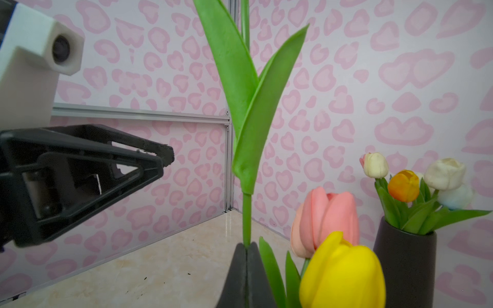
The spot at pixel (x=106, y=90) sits 503 millimeters from the camera.
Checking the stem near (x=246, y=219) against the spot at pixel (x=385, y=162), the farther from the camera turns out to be the spot at pixel (x=385, y=162).
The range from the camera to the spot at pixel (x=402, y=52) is 398 millimeters.
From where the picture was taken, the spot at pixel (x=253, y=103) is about 86 millimeters away.
